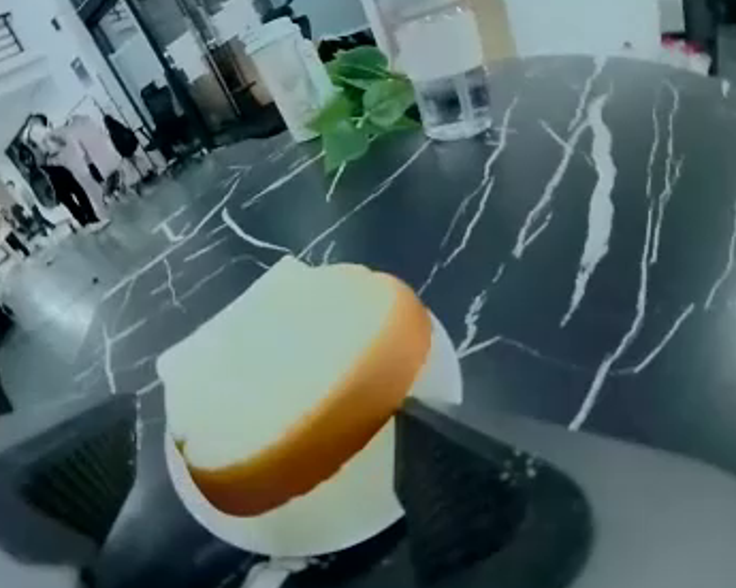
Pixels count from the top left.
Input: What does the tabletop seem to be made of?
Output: It looks like dark marble with white veins.
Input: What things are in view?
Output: Bread, white plate, green leaves, clear cup of liquid, white cup, dark table, gripper jaws, clothes in the background
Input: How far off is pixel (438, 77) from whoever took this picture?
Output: approximately 0.28 m
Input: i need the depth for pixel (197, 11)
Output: approximately 2.29 m
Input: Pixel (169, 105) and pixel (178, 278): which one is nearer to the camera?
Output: pixel (178, 278)
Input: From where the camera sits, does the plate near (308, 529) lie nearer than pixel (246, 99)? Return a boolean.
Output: true
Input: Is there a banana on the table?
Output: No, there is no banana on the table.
